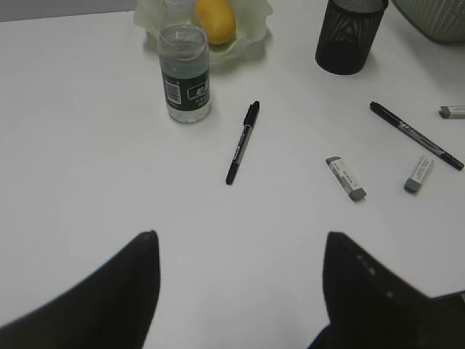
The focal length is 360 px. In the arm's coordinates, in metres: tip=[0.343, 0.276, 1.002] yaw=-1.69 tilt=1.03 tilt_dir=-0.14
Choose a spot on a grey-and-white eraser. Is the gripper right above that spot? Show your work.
Grey-and-white eraser: at (423, 167)
Going straight down, the gripper lands: below the image
Gap right in the image ≈ 0.234 m
Gap up in the image ≈ 0.211 m
Image right, in the arm's axes = (cos(yaw), sin(yaw)) = (cos(-1.69), sin(-1.69)) = (-0.119, -0.993)
Image up, in the arm's axes = (-sin(yaw), cos(yaw)) = (0.993, -0.119)
Move = gap right × image right + gap up × image up = 0.234 × (-0.119, -0.993) + 0.211 × (0.993, -0.119) = (0.182, -0.257) m
Target = tip + move = (0.343, 0.276) + (0.182, -0.257) = (0.525, 0.019) m
Distance to move = √(0.182² + (-0.257)²) = 0.315 m
Lined up (within 0.02 m)? 0.315 ≥ 0.02, so no
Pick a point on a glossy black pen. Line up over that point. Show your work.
Glossy black pen: at (249, 121)
Going straight down, the gripper lands: below the image
Gap right in the image ≈ 0.027 m
Gap up in the image ≈ 0.282 m
Image right, in the arm's axes = (cos(yaw), sin(yaw)) = (cos(-1.69), sin(-1.69)) = (-0.119, -0.993)
Image up, in the arm's axes = (-sin(yaw), cos(yaw)) = (0.993, -0.119)
Move = gap right × image right + gap up × image up = 0.027 × (-0.119, -0.993) + 0.282 × (0.993, -0.119) = (0.277, -0.060) m
Target = tip + move = (0.343, 0.276) + (0.277, -0.060) = (0.620, 0.216) m
Distance to move = √(0.277² + (-0.060)²) = 0.283 m
Lined up before moving (within 0.02 m)? 0.283 ≥ 0.02, so no
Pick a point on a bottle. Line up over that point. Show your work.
Bottle: at (183, 41)
Going straight down, the gripper lands: below the image
Gap right in the image ≈ -0.053 m
Gap up in the image ≈ 0.293 m
Image right, in the arm's axes = (cos(yaw), sin(yaw)) = (cos(-1.69), sin(-1.69)) = (-0.119, -0.993)
Image up, in the arm's axes = (-sin(yaw), cos(yaw)) = (0.993, -0.119)
Move = gap right × image right + gap up × image up = -0.053 × (-0.119, -0.993) + 0.293 × (0.993, -0.119) = (0.297, 0.018) m
Target = tip + move = (0.343, 0.276) + (0.297, 0.018) = (0.640, 0.294) m
Distance to move = √(0.297² + 0.018²) = 0.298 m
Lined up before moving (within 0.02 m)? 0.298 ≥ 0.02, so no
